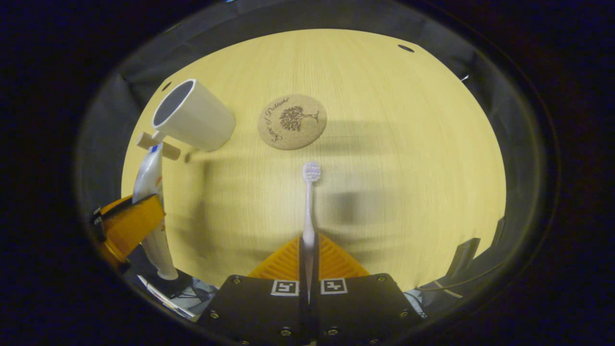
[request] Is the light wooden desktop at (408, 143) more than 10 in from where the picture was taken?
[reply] no
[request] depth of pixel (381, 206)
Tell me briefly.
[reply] Roughly 6.1 in from the viewpoint.
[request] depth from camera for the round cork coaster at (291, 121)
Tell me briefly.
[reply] 6.9 in.
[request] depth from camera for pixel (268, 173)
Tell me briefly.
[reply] Somewhere near 6.9 in.
